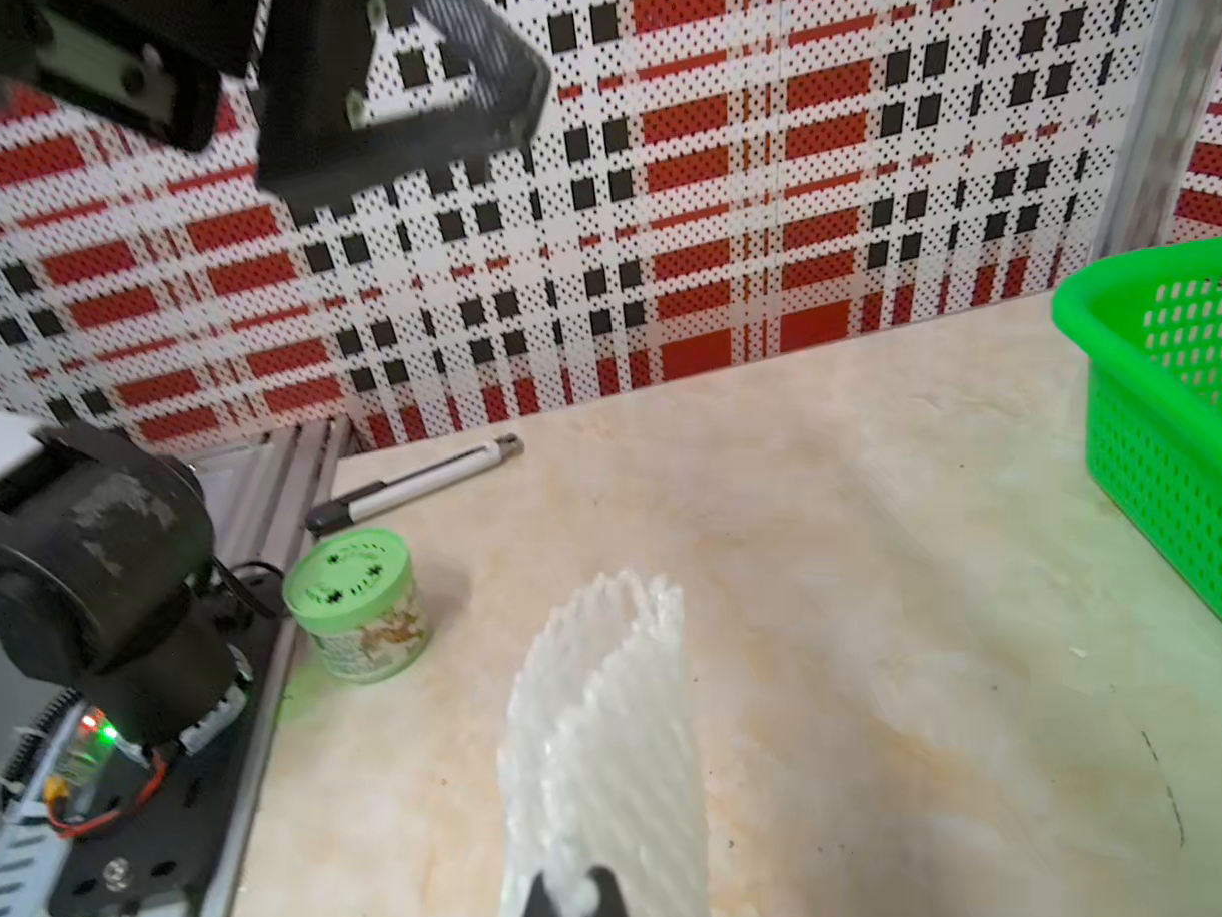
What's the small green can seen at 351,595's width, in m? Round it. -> 0.06 m
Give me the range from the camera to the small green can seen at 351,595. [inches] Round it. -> 14 in
